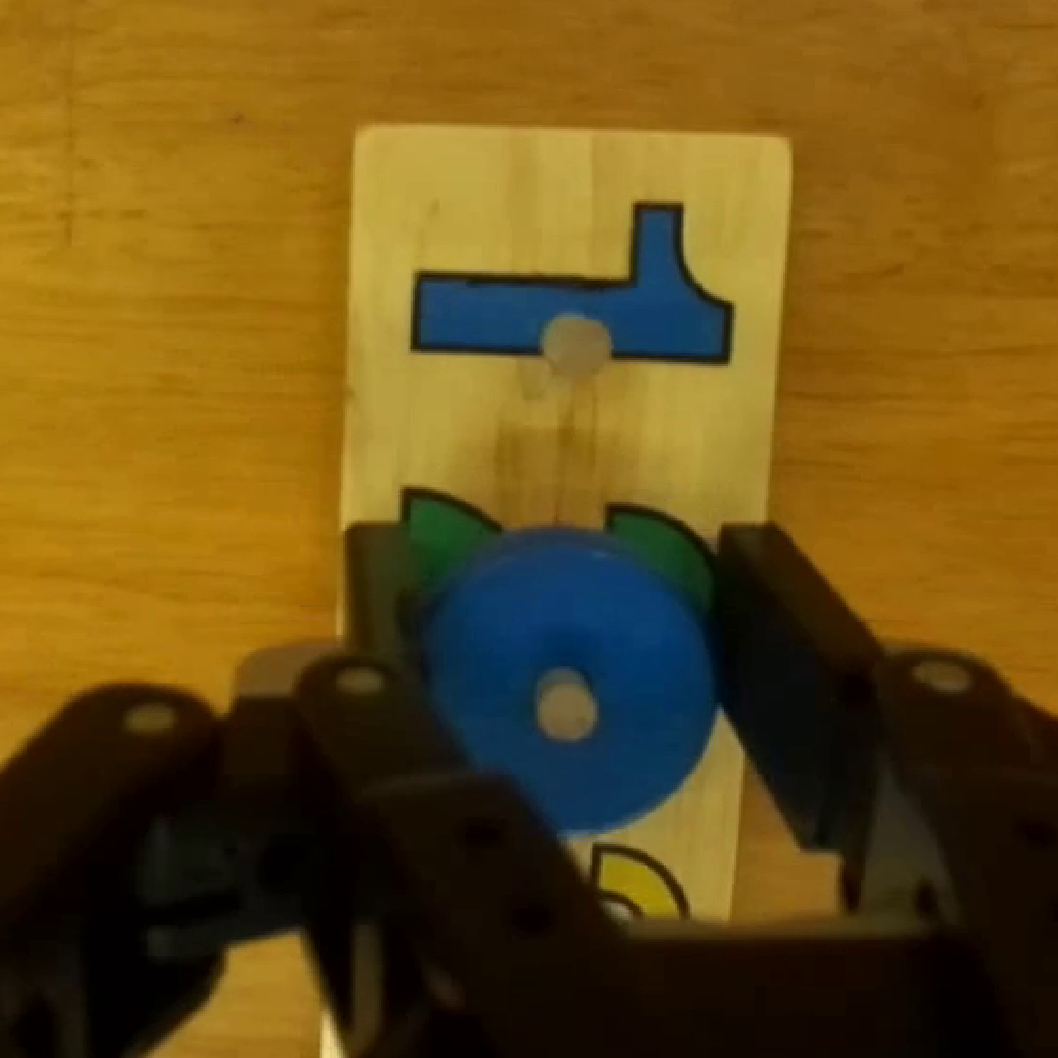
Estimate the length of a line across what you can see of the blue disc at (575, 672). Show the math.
Actual size ≈ 3.5 cm
Endpoints: (457, 567), (689, 773)
Size in the image = sqrt((689 - 457)^2 + (773 - 567)^2) = 310 px
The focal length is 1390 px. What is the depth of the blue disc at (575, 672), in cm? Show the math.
Depth = focal length * actual size / size in the image = 1390 * 3.5 / 310 = 15.7 cm
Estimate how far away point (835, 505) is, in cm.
18.6
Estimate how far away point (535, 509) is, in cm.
18.2
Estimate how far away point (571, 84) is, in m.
0.179
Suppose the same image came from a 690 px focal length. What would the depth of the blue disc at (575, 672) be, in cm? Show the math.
Depth = focal length * actual size / size in the image = 690 * 3.5 / 310 = 7.8 cm
